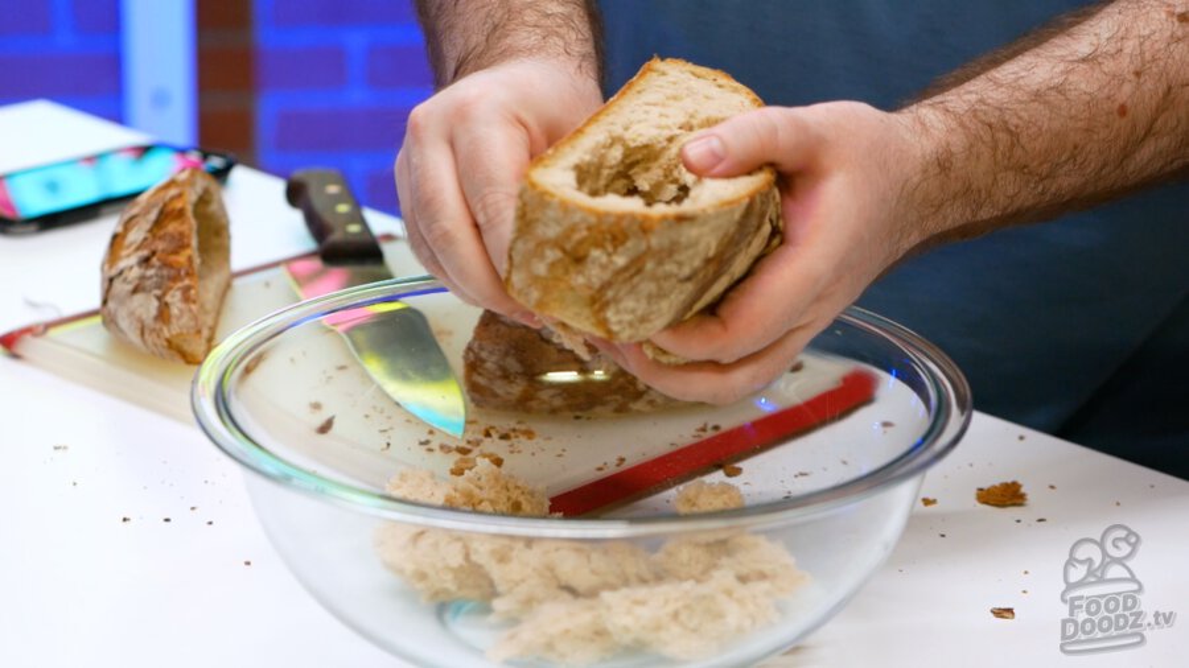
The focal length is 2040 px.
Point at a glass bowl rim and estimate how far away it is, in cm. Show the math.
Location: (507, 524)
Edges: (196, 413), (946, 450)
Apparent size = √((946 − 196)² + (450 − 413)²) = 751 px
True size ≈ 29.6 cm
Distance from the camera = focal length × true size ÷ apparent size = 2040 × 29.6 ÷ 751 = 80.4 cm
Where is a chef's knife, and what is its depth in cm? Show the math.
Location: (373, 325)
Edges: (296, 172), (460, 436)
Apparent size = √((460 − 296)² + (436 − 172)²) = 311 px
True size ≈ 15.2 cm
Distance from the camera = focal length × true size ÷ apparent size = 2040 × 15.2 ÷ 311 = 99.7 cm
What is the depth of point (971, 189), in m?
0.947
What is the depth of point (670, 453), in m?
0.946
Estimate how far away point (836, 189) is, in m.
0.842
